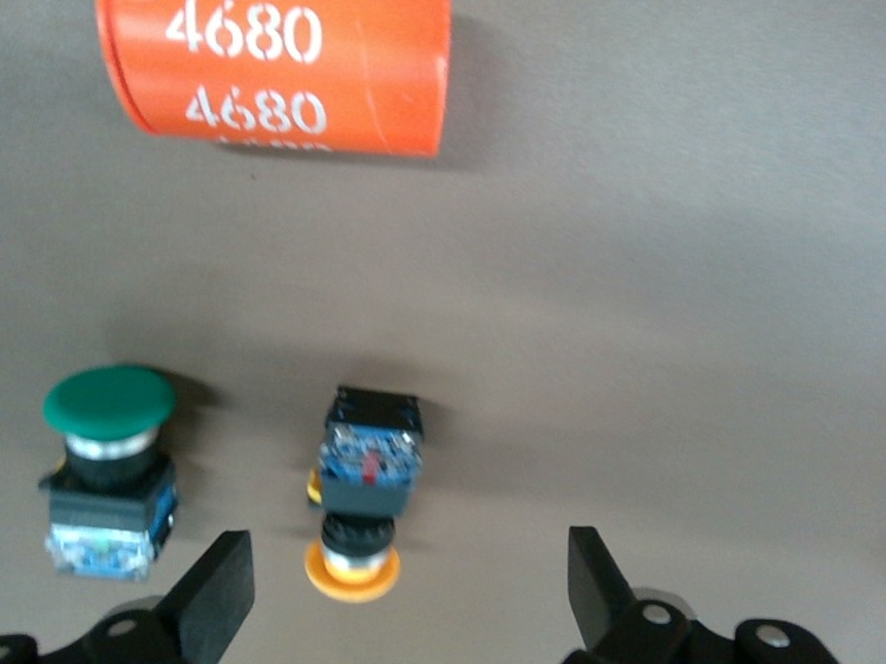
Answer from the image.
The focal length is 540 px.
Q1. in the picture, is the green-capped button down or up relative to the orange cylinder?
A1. down

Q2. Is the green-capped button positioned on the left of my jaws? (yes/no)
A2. Yes

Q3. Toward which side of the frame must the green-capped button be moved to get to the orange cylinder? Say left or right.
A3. right

